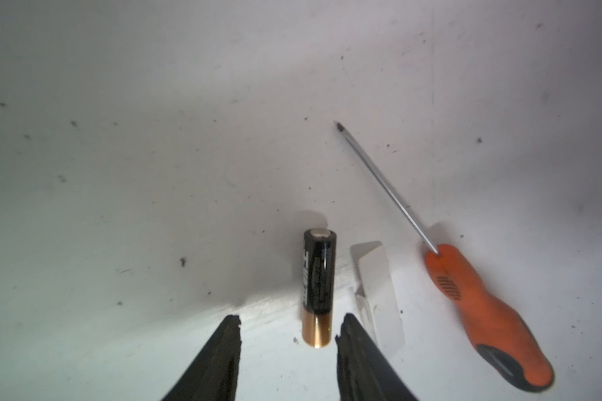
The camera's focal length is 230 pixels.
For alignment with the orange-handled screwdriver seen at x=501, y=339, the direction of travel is right.
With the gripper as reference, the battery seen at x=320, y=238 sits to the right.
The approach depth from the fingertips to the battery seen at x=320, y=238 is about 1.4 cm.
